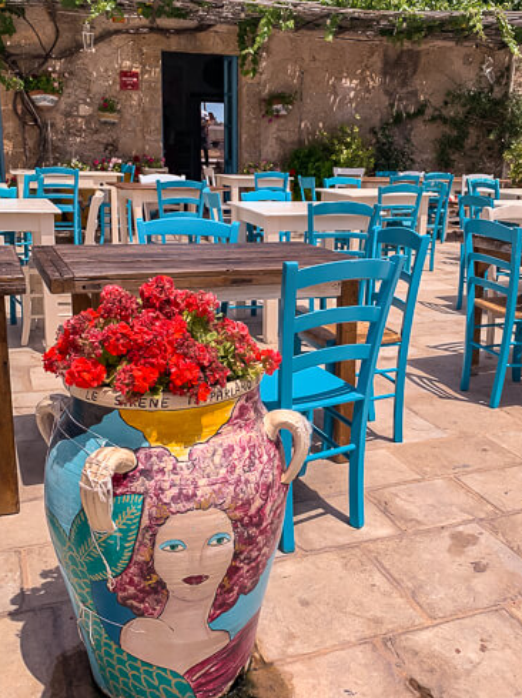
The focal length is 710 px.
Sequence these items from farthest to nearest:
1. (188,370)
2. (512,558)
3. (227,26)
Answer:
(227,26), (512,558), (188,370)

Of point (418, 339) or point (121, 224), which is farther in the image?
point (121, 224)

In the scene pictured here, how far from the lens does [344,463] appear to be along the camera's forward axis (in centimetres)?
293

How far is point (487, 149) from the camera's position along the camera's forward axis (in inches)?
479

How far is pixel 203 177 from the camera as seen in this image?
44.5 feet

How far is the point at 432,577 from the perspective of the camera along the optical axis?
210cm

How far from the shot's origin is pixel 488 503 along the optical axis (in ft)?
8.44

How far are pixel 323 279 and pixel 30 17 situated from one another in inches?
369

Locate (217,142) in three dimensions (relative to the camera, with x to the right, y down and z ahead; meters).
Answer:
(-1.12, -5.36, 18.48)

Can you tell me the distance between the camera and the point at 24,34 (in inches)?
384

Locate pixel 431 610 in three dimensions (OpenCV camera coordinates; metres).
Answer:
(0.47, 0.71, 1.94)

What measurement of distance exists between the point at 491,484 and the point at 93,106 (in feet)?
30.0

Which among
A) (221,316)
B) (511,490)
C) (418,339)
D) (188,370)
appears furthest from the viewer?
(418,339)

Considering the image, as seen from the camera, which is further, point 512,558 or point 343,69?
point 343,69

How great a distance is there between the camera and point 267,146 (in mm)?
11205

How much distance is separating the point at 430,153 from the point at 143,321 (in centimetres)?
1163

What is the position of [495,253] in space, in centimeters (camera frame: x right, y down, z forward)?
(123, -50, 367)

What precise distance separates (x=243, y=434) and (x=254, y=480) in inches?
3.6

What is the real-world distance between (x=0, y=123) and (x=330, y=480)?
29.1 feet

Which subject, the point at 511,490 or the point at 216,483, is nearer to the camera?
the point at 216,483

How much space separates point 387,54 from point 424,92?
873 mm

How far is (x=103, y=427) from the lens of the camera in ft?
4.47

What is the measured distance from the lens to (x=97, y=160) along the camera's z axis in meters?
10.2
